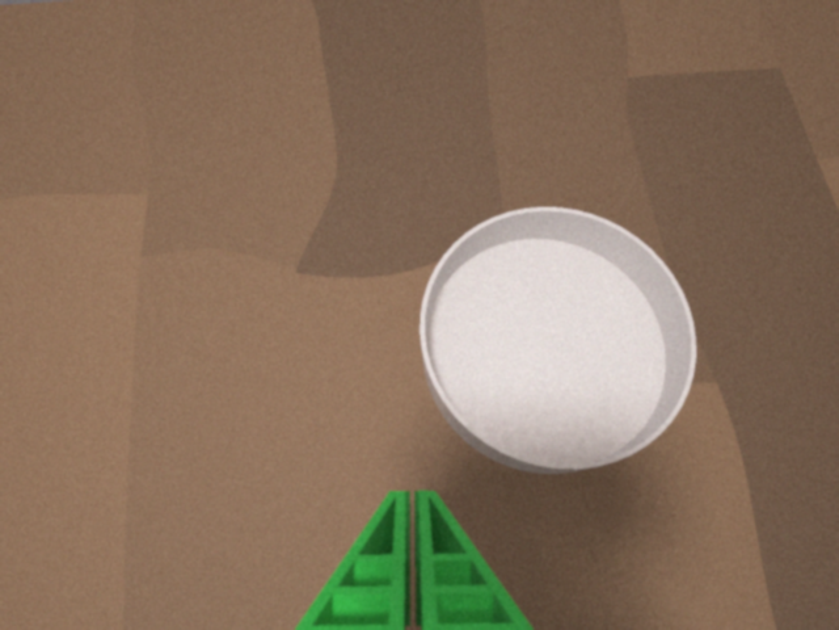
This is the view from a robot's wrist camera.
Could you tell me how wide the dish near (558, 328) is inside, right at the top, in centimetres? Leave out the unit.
7

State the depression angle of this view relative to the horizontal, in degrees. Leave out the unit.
69

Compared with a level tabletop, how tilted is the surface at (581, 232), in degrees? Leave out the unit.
87

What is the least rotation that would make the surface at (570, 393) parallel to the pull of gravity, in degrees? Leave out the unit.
90

